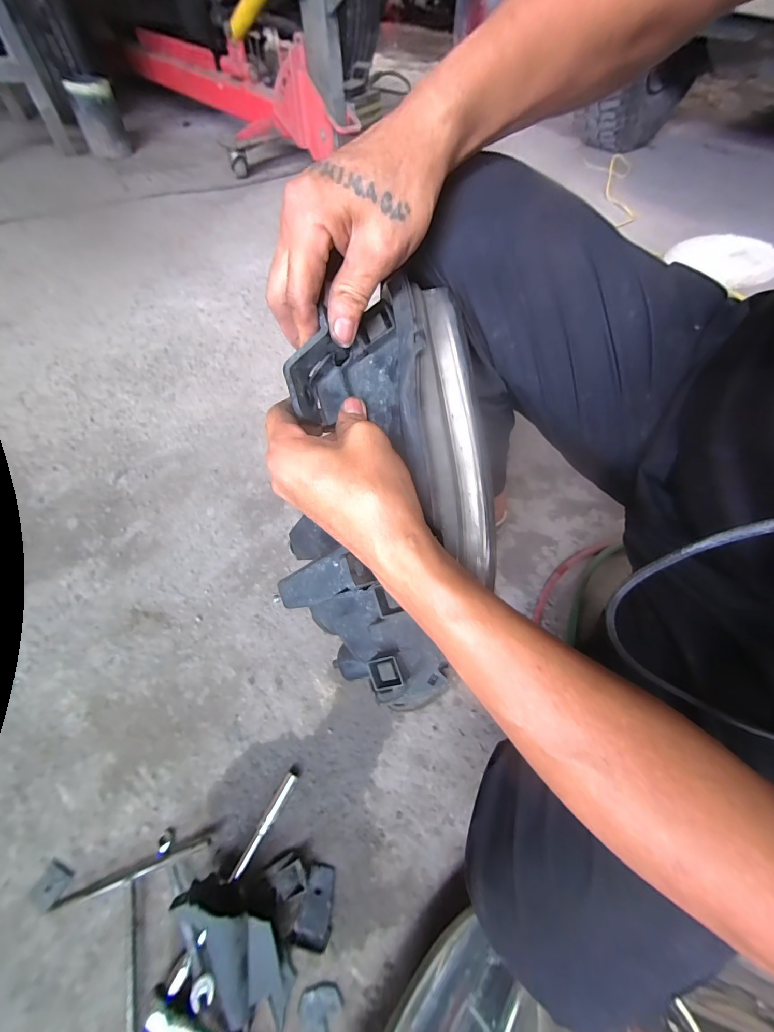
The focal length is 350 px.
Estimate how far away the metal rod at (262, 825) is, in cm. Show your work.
Edges: (298, 767), (233, 882)
True span ≈ 16.3 cm
Span in pixels = √((298 − 233)² + (882 − 767)²) = 132 px
Depth = focal length × true span ÷ span in pixels = 350 × 16.3 ÷ 132 = 43.2 cm
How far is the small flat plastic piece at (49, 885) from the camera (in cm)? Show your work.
Edges: (65, 864), (37, 908)
True span ≈ 6.1 cm
Span in pixels = √((65 − 37)² + (908 − 864)²) = 52 px
Depth = focal length × true span ÷ span in pixels = 350 × 6.1 ÷ 52 = 41.1 cm
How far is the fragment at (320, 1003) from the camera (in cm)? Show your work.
Edges: (321, 981), (321, 1031)
True span ≈ 5.3 cm
Span in pixels = 1031 − 981 = 50 px
Depth = focal length × true span ÷ span in pixels = 350 × 5.3 ÷ 50 = 37.1 cm
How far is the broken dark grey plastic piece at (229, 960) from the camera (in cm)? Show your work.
Edges: (214, 874), (277, 1031)
True span ≈ 18.4 cm
Span in pixels = √((277 − 214)² + (1031 − 874)²) = 169 px
Depth = focal length × true span ÷ span in pixels = 350 × 18.4 ÷ 169 = 38.1 cm
